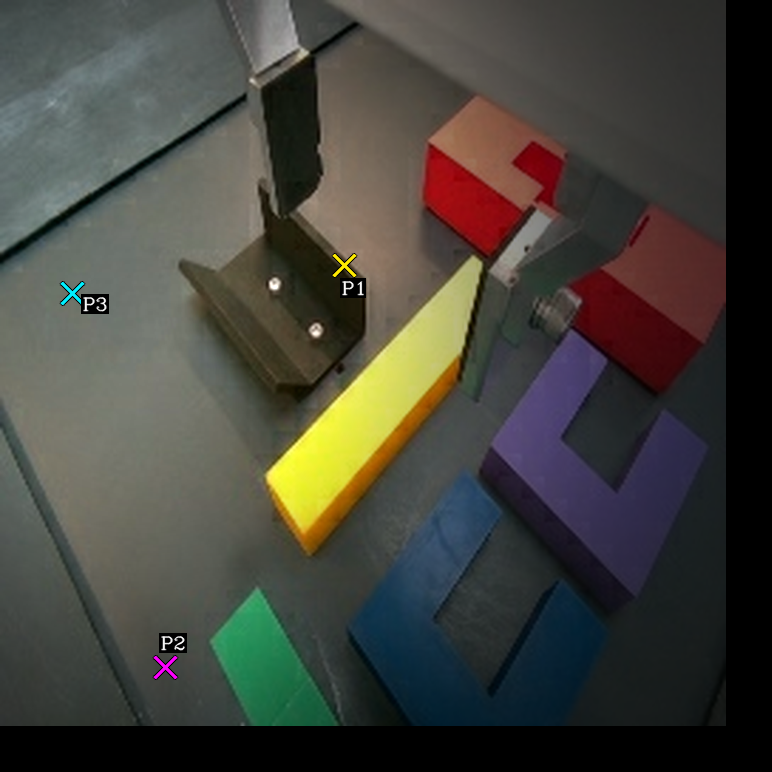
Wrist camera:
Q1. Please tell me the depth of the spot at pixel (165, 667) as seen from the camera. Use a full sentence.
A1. The camera's distance to the spot at pixel (165, 667) comes out to 0.254 m.

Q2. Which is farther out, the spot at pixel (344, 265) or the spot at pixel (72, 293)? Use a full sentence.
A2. Between the spot at pixel (344, 265) and the spot at pixel (72, 293), the greater distance from the camera belongs to the spot at pixel (72, 293).

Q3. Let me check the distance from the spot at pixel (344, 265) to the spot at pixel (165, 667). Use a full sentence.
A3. The spot at pixel (165, 667) lies at a distance from the spot at pixel (344, 265) of about 0.221 m.

